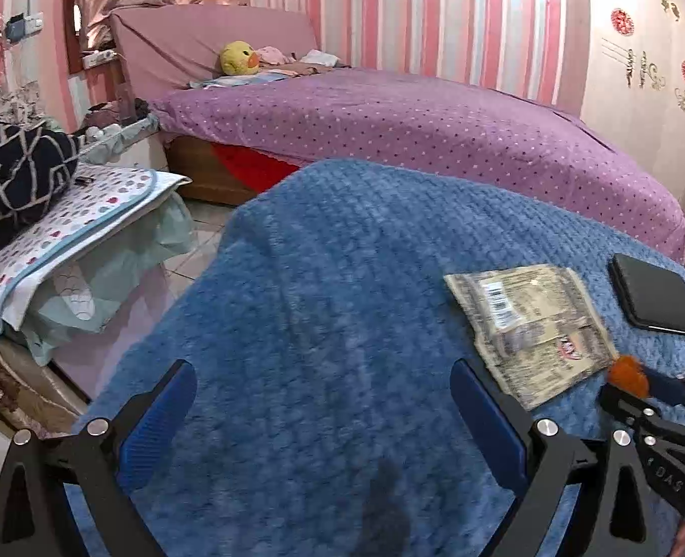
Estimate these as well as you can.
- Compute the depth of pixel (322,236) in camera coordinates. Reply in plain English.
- The range from the camera to pixel (322,236) is 236 mm.
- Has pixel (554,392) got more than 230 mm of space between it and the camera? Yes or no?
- no
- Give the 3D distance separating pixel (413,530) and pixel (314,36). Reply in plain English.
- The distance of pixel (413,530) from pixel (314,36) is about 3146 mm.
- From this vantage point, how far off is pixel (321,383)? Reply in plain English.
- Along the camera's viewing axis, pixel (321,383) is 151 mm out.
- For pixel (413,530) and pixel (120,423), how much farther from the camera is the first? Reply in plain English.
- The depth gap between pixel (120,423) and the farther pixel (413,530) is 37 mm.
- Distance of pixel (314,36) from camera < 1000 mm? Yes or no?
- no
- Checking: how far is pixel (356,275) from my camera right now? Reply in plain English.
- From the viewpoint of this photo, pixel (356,275) is 208 mm away.
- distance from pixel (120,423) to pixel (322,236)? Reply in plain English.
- A string stretched from pixel (120,423) to pixel (322,236) would measure 193 mm.
